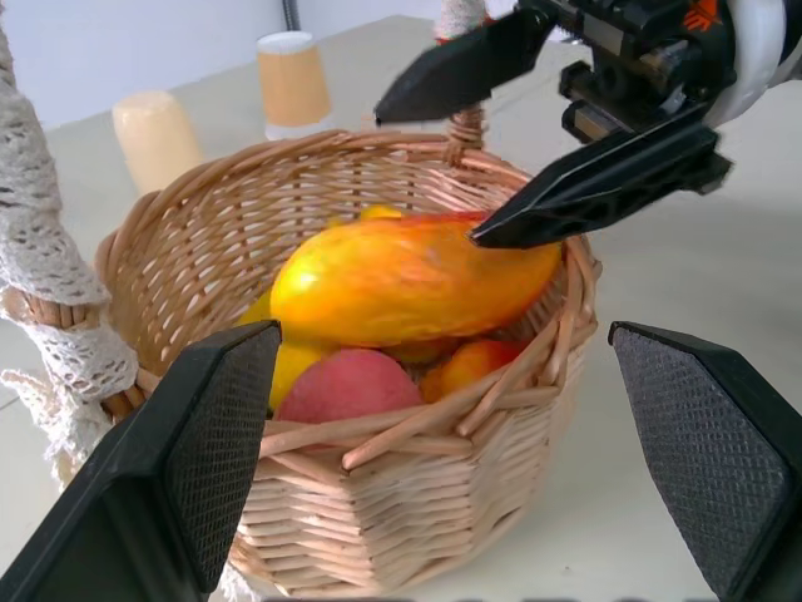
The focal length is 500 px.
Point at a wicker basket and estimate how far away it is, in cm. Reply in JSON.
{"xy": [414, 502], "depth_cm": 14.6}
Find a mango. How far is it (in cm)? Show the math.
Position in the image: (414, 275)
Edge pixels: (272, 294), (557, 265)
Span in the image = sqrt((557 - 272)^2 + (294 - 265)^2) = 286 px
Actual span ≈ 11.3 cm
Distance = focal length * actual span / span in the image = 500 * 11.3 / 286 = 19.8 cm
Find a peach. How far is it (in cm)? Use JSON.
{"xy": [347, 384], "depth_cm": 18.2}
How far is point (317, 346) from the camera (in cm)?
20.5
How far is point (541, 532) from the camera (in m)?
0.199
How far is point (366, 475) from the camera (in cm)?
12.6
